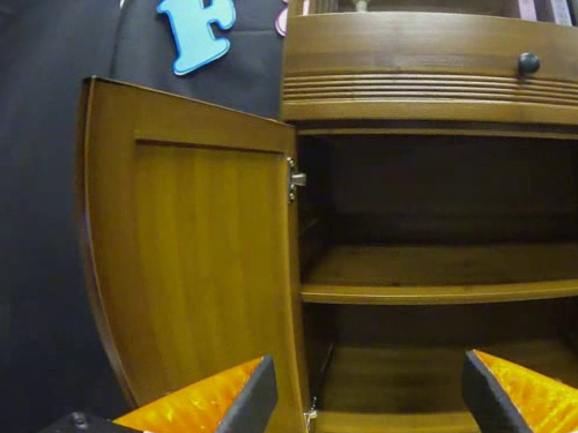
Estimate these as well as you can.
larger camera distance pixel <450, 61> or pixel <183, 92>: pixel <183, 92>
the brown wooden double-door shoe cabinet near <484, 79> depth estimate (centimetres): 33.5
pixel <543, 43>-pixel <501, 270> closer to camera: pixel <543, 43>
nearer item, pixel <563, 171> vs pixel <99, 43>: pixel <563, 171>
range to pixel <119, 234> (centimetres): 18.4
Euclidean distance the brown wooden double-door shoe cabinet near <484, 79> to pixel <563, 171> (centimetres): 51.8
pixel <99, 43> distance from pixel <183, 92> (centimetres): 29.9
